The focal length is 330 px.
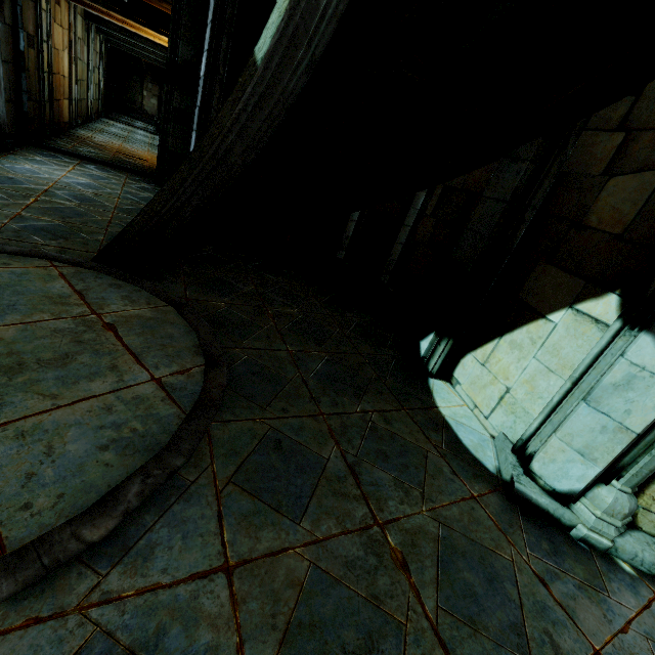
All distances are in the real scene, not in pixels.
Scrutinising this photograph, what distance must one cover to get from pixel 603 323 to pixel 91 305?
438 centimetres

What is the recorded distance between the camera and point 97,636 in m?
1.25

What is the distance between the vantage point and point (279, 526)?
6.05ft

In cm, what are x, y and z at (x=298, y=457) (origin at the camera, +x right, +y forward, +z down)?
(-20, 230, 92)

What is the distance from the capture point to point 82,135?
36.6ft

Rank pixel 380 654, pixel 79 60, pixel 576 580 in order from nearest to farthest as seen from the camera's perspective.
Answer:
pixel 380 654 → pixel 576 580 → pixel 79 60

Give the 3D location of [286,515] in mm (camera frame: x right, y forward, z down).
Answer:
(-242, 1911, 1096)

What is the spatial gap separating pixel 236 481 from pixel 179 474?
33 cm

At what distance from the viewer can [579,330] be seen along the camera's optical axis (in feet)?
8.98

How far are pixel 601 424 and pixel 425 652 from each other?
1.90 metres

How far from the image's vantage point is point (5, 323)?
2.48 meters

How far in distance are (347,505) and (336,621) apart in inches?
24.3

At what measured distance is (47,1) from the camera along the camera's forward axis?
25.8ft

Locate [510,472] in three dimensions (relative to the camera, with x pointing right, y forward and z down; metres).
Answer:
(1.53, 2.74, 1.21)

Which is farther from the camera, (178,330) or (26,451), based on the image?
(178,330)

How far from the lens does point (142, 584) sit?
1.43 meters

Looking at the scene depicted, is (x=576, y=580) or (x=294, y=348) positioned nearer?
(x=576, y=580)

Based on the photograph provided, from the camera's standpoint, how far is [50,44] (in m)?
8.44

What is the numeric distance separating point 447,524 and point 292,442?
1199mm

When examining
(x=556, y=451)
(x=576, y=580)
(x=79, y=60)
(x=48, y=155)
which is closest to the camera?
(x=576, y=580)

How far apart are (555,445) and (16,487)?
3437mm

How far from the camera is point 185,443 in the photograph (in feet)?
6.79

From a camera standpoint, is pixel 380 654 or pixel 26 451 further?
pixel 26 451
